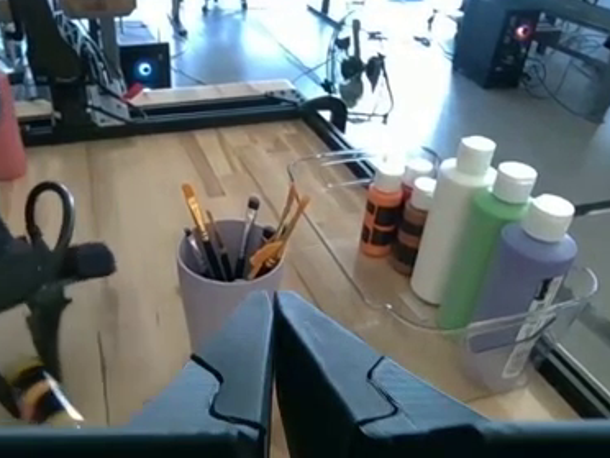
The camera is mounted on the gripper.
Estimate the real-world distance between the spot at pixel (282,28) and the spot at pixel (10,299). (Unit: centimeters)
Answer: Looks like 415.1cm.
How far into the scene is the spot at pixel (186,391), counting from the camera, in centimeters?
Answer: About 6.4cm from the camera.
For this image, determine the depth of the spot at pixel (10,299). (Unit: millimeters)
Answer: Depth: 335mm.
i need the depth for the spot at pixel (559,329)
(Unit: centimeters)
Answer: It's 43.2cm away.
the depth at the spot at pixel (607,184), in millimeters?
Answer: Looks like 2507mm.
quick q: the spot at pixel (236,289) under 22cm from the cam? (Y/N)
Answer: N
